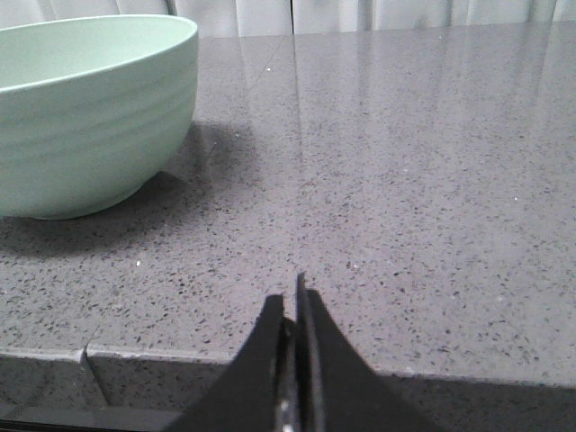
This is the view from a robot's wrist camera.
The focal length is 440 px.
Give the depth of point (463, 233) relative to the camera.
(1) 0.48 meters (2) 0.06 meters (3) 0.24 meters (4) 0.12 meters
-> 3
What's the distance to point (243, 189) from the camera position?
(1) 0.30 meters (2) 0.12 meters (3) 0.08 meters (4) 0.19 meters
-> 1
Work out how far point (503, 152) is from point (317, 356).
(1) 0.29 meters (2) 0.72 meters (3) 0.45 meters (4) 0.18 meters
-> 1
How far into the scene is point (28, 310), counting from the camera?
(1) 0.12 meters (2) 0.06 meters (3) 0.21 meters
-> 3
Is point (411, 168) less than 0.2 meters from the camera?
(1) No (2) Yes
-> 1
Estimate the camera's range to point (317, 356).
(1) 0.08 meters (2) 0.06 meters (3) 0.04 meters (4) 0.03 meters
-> 1
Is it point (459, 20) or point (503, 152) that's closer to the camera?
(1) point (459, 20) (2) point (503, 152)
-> 2
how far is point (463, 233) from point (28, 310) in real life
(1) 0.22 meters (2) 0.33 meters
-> 1
